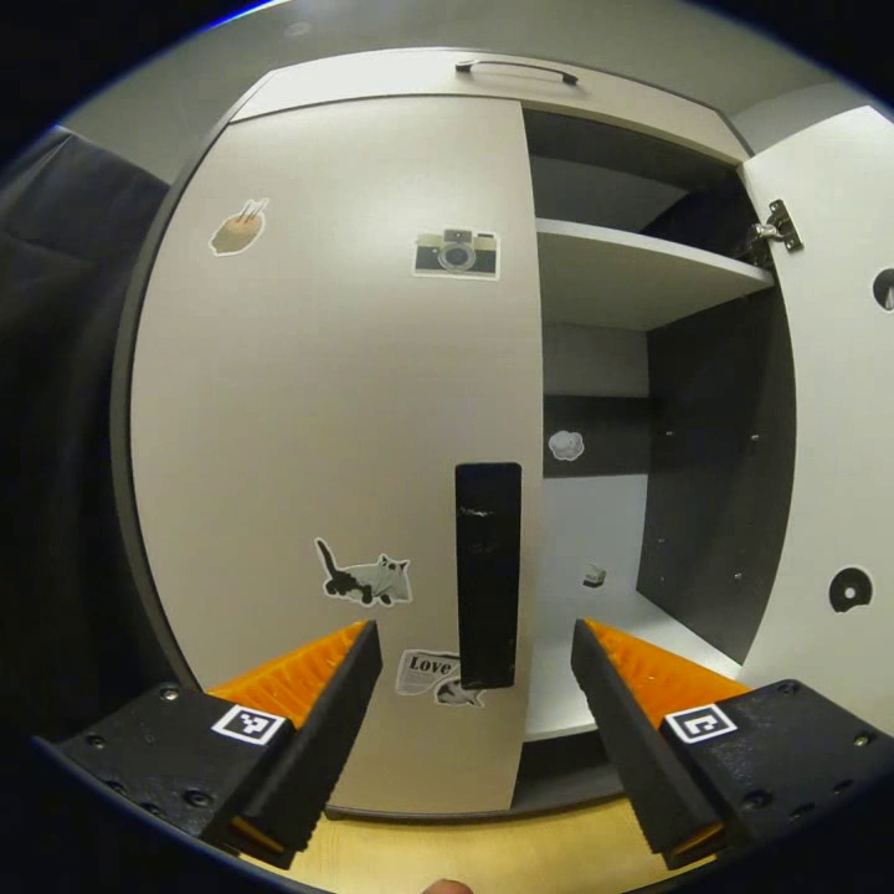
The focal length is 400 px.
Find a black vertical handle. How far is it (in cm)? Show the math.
Location: (484, 479)
Edge pixels: (457, 576), (518, 576)
Apparent size = 518 - 457 = 61 px
Real size ≈ 2.9 cm
Distance from the camera = focal length * real size / apparent size = 400 * 2.9 / 61 = 19.0 cm
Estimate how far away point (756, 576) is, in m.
0.303
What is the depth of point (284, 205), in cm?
17.7
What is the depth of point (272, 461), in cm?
19.7
